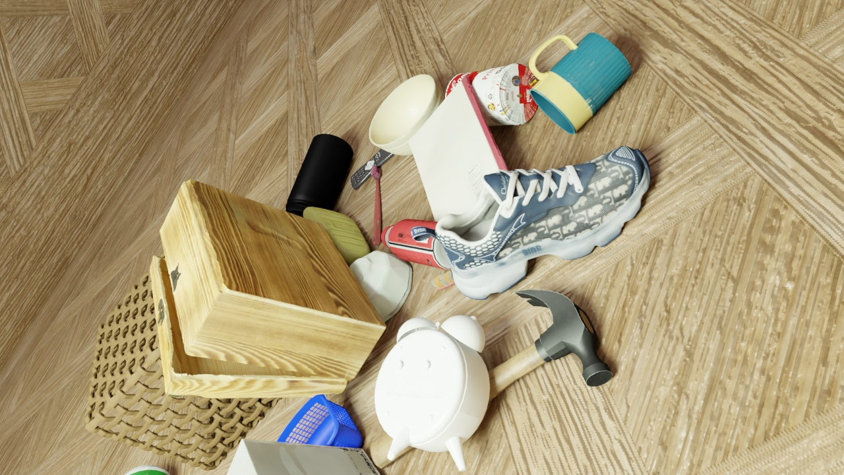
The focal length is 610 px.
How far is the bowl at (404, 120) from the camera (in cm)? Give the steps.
Edge pixels: (427, 74), (384, 150)
Real size across the line of sight: about 15.2 cm
Size in pixels = sqrt((427 - 384)^2 + (150 - 74)^2) = 87 px
Distance from the camera = focal length * real size / size in pixels = 610 * 15.2 / 87 = 106.6 cm
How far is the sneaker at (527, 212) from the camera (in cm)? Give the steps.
Edge pixels: (435, 258), (648, 163)
Real size across the line of sight: about 26.8 cm
Size in pixels = sqrt((648 - 435)^2 + (258 - 163)^2) = 233 px
Distance from the camera = focal length * real size / size in pixels = 610 * 26.8 / 233 = 70.2 cm
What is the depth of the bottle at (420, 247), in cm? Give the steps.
Edge pixels: (381, 235), (443, 249)
Real size across the line of sight: about 9.1 cm
Size in pixels = sqrt((443 - 381)^2 + (249 - 235)^2) = 64 px
Distance from the camera = focal length * real size / size in pixels = 610 * 9.1 / 64 = 86.7 cm
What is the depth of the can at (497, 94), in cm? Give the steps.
Edge pixels: (445, 96), (530, 94)
Real size across the line of sight: about 12.9 cm
Size in pixels = sqrt((530 - 445)^2 + (96 - 94)^2) = 85 px
Distance from the camera = focal length * real size / size in pixels = 610 * 12.9 / 85 = 92.6 cm
